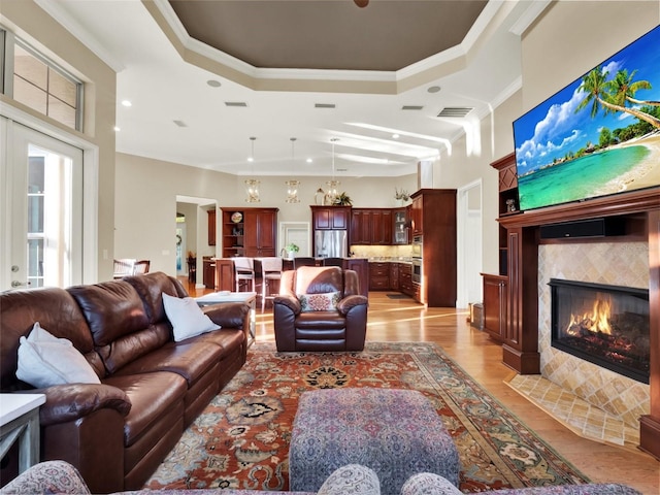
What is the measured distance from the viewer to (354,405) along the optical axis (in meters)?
1.71

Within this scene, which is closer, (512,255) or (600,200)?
(600,200)

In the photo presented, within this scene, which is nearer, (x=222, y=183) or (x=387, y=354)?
(x=387, y=354)

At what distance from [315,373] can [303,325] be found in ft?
2.23

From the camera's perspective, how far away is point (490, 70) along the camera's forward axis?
160 inches

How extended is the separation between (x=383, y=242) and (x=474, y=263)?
3.48m

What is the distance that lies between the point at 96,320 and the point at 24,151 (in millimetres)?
1869

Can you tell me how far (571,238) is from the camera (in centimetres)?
275

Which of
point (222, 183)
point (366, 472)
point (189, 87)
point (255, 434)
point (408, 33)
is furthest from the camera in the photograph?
point (222, 183)

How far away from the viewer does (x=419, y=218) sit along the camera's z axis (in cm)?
690

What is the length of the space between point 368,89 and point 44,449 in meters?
4.89

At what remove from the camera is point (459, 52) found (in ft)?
13.3

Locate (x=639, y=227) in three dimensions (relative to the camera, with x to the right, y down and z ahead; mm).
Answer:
(2086, -135, 2162)

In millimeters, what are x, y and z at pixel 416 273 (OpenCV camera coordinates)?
(1979, 604, 7383)

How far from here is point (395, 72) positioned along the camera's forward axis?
15.1 ft

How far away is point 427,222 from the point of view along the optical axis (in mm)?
6688

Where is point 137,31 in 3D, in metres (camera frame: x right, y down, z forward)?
(-1.96, -2.20, 3.28)

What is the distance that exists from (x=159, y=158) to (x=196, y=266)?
384cm

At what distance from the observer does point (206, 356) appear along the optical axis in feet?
7.75

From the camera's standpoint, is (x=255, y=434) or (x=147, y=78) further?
(x=147, y=78)

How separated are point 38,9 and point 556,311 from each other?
5.32 meters

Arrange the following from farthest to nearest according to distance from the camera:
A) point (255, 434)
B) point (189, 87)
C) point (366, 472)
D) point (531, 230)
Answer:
point (189, 87) > point (531, 230) > point (255, 434) > point (366, 472)

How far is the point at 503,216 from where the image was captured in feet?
12.8
